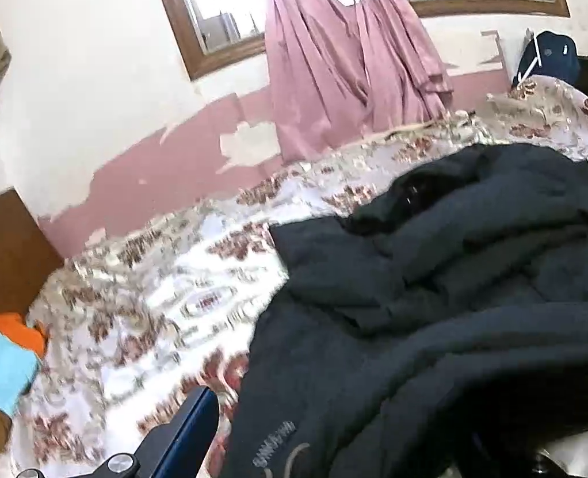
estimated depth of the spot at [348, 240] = 469 millimeters.
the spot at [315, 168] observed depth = 1017 millimeters.
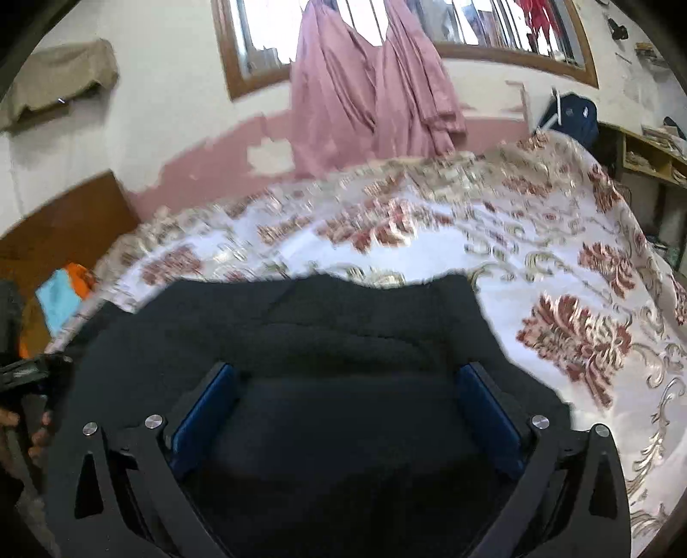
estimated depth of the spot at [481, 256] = 266 millimeters.
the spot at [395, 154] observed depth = 881 millimeters.
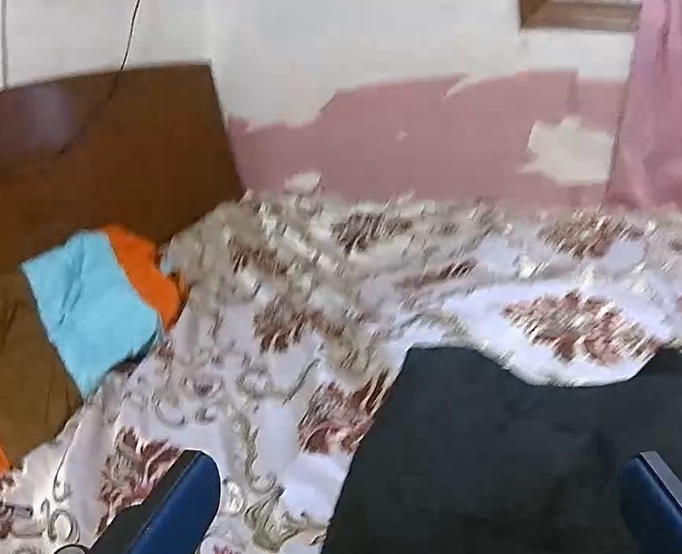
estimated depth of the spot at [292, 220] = 1160 millimeters.
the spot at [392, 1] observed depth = 1143 millimeters.
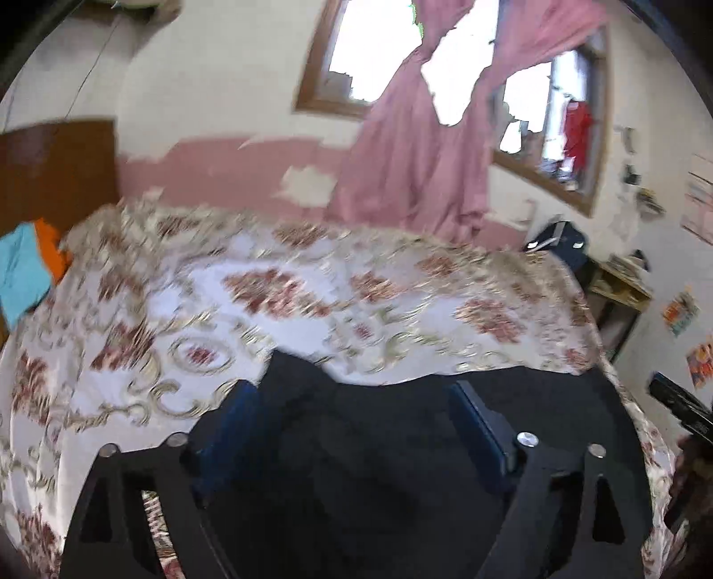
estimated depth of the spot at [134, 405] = 198 millimeters.
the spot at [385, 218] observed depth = 1110 millimeters.
